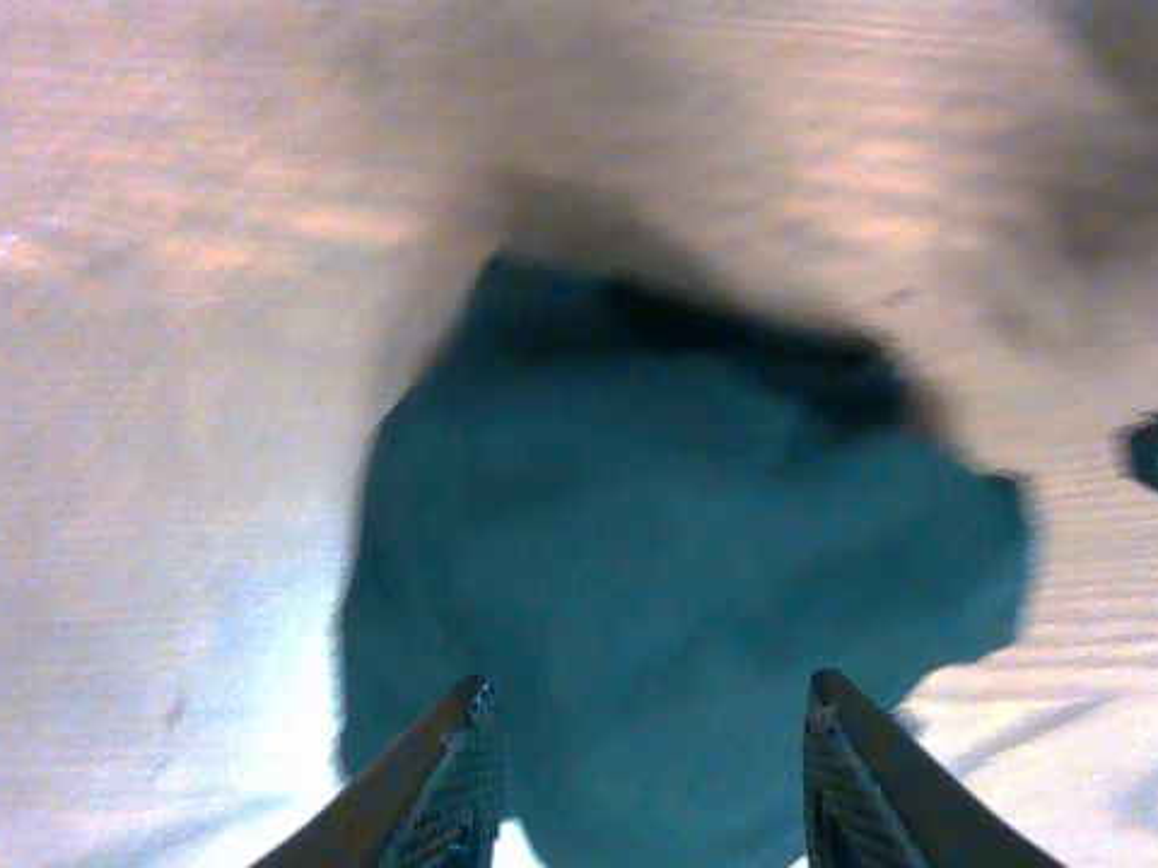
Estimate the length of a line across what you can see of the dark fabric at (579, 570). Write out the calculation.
Actual size ≈ 22.1 cm
Endpoints: (362, 514), (941, 665)
Size in pixels = sqrt((941 - 362)^2 + (665 - 514)^2) = 598 px
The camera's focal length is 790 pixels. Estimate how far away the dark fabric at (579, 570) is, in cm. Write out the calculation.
Depth = focal length * actual size / size in pixels = 790 * 22.1 / 598 = 29.2 cm
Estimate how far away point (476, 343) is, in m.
0.277
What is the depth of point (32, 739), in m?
0.254
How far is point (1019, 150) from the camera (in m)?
0.310
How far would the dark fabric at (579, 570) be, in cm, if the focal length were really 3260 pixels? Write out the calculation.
Depth = focal length * actual size / size in pixels = 3260 * 22.1 / 598 = 120.5 cm
